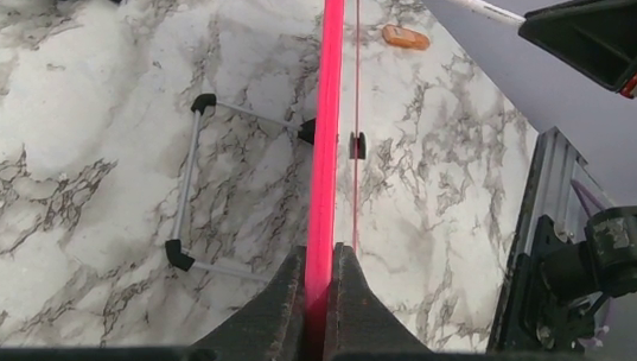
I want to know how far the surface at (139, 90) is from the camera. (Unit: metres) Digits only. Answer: 0.415
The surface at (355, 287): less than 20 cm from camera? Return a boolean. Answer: true
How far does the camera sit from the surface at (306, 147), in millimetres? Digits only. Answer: 492
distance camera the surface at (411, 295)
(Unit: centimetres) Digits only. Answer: 48.8
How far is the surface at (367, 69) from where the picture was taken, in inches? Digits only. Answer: 24.0
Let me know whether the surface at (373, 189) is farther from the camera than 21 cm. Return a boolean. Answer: true
